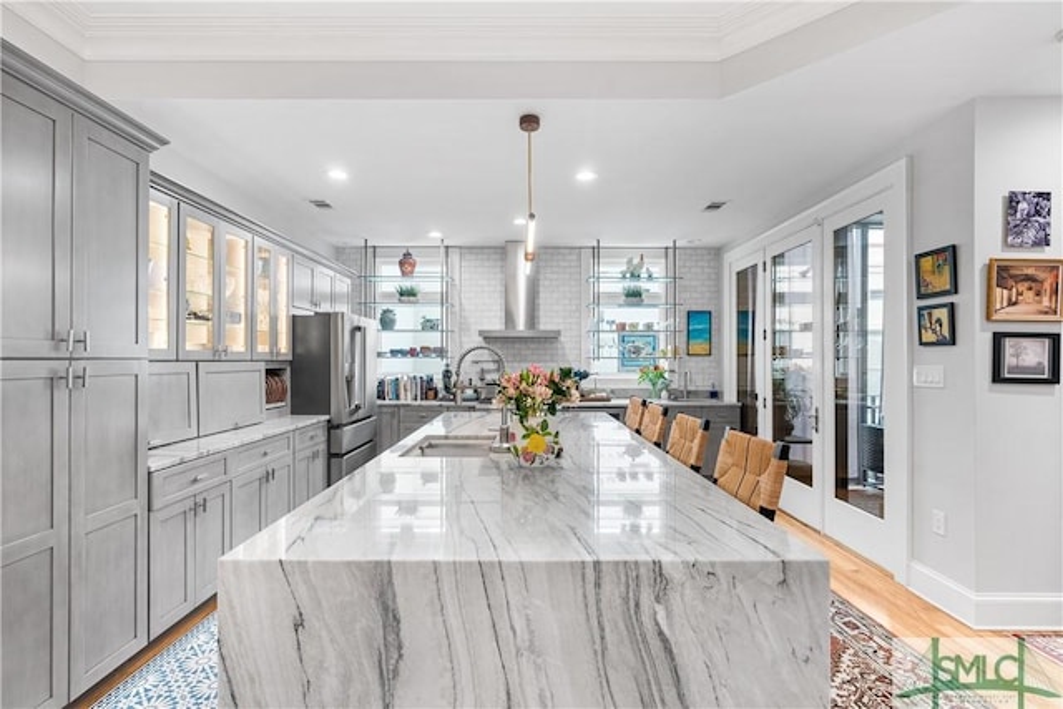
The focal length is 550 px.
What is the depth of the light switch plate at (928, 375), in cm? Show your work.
Endpoints: (912, 376), (944, 376)
True span ≈ 17.8 cm
Apparent span = 944 − 912 = 32 px
Distance = focal length × true span ÷ apparent span = 550 × 17.8 ÷ 32 = 305.9 cm
